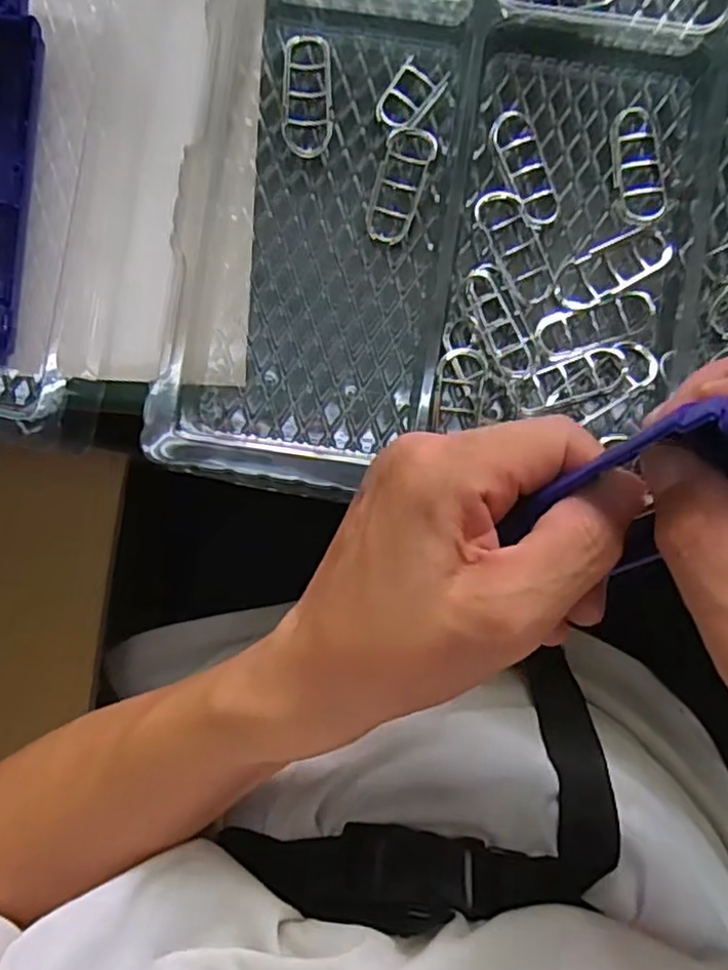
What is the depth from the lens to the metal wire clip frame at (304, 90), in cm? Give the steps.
Edges: (308, 35), (307, 160)
Real span across the line of sight ~ 5.6 cm
Span in the image = sqrt((308 - 307)**2 + (160 - 35)**2) = 125 px
Focal length ~ 690 px
Depth = focal length * real span / span in the image = 690 * 5.6 / 125 = 30.9 cm
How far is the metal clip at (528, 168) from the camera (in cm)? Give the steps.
Edges: (505, 111), (543, 227)
Real span across the line of sight ~ 5.5 cm
Span in the image = sqrt((543 - 505)**2 + (227 - 111)**2) = 122 px
Depth = focal length * real span / span in the image = 690 * 5.5 / 122 = 31.1 cm
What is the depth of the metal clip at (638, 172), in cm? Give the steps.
Edges: (631, 106), (643, 224)
Real span across the line of sight ~ 5.3 cm
Span in the image = sqrt((643 - 631)**2 + (224 - 106)**2) = 119 px
Depth = focal length * real span / span in the image = 690 * 5.3 / 119 = 30.7 cm
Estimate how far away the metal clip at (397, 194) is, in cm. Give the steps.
Edges: (417, 128), (384, 245)
Real span across the line of sight ~ 5.5 cm
Span in the image = sqrt((417 - 384)**2 + (245 - 128)**2) = 122 px
Depth = focal length * real span / span in the image = 690 * 5.5 / 122 = 31.1 cm
